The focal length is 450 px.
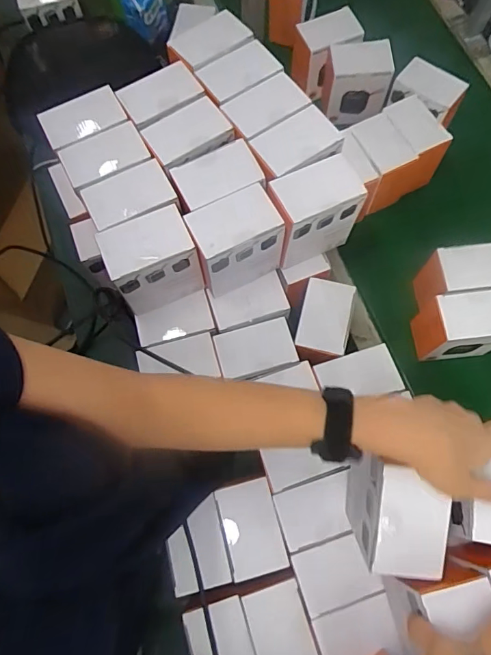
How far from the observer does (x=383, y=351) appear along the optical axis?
562mm

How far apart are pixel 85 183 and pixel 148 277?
0.443ft

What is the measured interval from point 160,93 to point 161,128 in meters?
0.06

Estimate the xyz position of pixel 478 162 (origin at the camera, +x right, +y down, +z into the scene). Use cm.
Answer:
(44.4, -31.5, 85.3)

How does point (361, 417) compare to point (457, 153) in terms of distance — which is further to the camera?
point (457, 153)

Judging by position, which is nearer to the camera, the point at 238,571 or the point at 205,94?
the point at 238,571

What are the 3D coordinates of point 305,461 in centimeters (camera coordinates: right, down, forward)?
(7.0, 15.7, 52.4)

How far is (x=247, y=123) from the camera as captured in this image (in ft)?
1.76

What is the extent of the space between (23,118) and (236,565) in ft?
2.80

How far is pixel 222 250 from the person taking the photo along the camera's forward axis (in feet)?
1.61

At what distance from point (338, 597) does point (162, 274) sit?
401 mm

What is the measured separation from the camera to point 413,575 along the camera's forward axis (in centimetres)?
39.2

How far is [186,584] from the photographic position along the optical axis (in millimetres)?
483

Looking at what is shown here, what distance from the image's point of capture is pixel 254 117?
0.54 metres

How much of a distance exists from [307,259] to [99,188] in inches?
10.86

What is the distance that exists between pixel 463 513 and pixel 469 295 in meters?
0.29

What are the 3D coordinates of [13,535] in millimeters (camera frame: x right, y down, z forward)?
(-113, 101, 218)

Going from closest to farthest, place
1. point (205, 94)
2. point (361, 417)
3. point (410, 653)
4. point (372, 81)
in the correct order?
point (361, 417) < point (410, 653) < point (205, 94) < point (372, 81)

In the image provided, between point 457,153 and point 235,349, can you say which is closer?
point 235,349

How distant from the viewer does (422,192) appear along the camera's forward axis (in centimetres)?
90.4

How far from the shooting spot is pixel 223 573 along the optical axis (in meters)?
0.49

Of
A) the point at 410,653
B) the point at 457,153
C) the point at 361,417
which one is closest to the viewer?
the point at 361,417

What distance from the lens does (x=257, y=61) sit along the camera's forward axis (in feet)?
1.87
